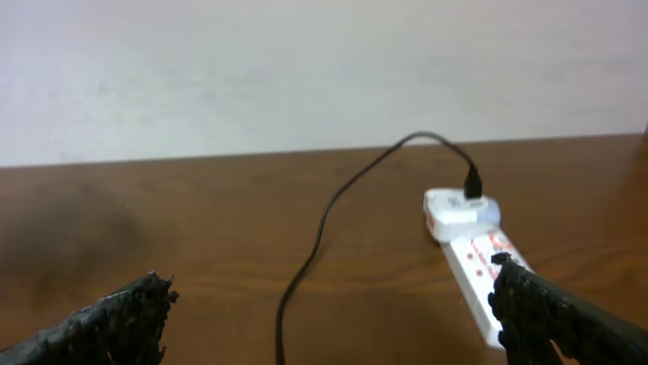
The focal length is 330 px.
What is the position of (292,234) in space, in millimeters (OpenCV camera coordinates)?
(-36, 67, 408)

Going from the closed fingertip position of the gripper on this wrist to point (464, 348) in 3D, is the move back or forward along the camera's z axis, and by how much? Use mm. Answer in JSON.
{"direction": "forward", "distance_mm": 164}

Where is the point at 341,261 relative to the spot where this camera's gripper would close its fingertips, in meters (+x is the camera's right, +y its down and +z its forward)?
(0.023, 0.053, 0.264)

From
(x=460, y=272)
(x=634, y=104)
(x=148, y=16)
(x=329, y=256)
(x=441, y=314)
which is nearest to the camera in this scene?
(x=441, y=314)

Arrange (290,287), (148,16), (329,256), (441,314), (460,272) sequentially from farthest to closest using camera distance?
(148,16) → (329,256) → (290,287) → (460,272) → (441,314)

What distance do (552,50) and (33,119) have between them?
0.928m

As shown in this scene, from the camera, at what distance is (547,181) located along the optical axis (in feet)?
1.523

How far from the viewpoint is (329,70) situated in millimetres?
556

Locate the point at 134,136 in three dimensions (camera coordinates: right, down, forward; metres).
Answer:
(-0.357, -0.085, 0.625)

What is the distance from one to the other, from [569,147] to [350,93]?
15.17 inches

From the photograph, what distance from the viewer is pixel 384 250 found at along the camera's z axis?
36.8cm

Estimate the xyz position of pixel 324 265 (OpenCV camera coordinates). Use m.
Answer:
(0.004, 0.091, 0.357)

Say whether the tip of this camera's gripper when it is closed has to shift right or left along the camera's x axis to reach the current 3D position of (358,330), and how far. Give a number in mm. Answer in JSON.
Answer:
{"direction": "right", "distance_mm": 33}

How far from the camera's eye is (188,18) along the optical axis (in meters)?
0.525

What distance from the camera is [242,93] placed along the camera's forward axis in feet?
1.902

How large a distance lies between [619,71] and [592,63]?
49 mm

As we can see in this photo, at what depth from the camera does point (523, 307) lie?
0.081 m

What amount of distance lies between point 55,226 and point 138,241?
0.505 feet

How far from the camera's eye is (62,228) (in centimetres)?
45.9

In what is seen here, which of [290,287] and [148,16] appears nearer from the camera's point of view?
[290,287]

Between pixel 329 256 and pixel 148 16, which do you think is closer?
pixel 329 256

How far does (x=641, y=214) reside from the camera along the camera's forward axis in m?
0.388

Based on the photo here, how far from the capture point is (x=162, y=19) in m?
0.527

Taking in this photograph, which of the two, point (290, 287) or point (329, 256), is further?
point (329, 256)

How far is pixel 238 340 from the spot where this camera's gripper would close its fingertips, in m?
0.226

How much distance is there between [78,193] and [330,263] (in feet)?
1.530

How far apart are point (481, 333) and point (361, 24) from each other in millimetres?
457
